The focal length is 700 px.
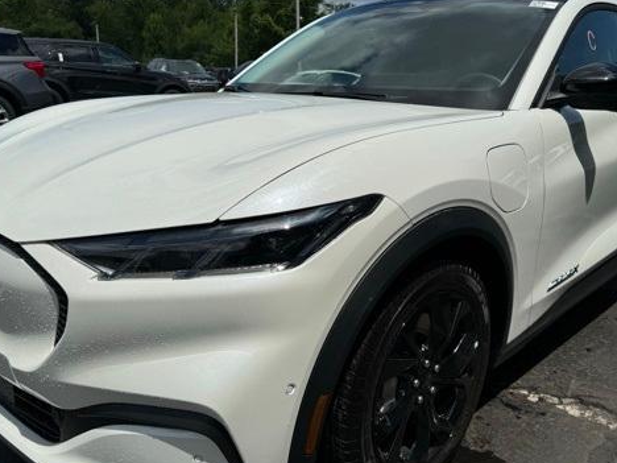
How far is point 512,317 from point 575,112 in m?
0.85

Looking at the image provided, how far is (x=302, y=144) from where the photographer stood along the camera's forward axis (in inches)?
73.1

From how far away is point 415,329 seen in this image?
1.99 metres

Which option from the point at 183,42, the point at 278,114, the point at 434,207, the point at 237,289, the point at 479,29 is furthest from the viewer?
the point at 183,42

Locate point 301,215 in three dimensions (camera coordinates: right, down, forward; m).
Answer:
(-0.02, -0.04, 1.62)

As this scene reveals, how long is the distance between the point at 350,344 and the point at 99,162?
2.81ft

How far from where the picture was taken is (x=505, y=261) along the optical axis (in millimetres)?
2220

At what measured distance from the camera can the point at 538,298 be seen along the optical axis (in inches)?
98.5

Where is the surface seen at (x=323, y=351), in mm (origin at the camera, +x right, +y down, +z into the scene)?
(36, 282, 1640)

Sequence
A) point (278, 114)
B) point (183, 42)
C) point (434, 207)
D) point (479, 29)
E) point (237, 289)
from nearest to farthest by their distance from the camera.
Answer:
point (237, 289), point (434, 207), point (278, 114), point (479, 29), point (183, 42)

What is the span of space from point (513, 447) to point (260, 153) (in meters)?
1.42

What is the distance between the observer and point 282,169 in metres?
1.71

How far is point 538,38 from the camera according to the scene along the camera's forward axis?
8.87 ft

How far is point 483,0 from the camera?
10.2ft

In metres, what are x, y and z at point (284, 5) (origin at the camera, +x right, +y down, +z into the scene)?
(-1.98, -18.42, 57.85)

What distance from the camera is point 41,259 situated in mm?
1645

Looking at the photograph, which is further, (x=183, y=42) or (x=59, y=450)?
(x=183, y=42)

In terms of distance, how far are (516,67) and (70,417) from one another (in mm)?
1937

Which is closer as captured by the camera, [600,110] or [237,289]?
[237,289]

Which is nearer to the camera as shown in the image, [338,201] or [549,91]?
[338,201]

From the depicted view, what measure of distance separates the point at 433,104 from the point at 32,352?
5.26ft

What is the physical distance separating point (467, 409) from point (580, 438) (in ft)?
1.82

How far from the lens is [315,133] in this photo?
1984 millimetres
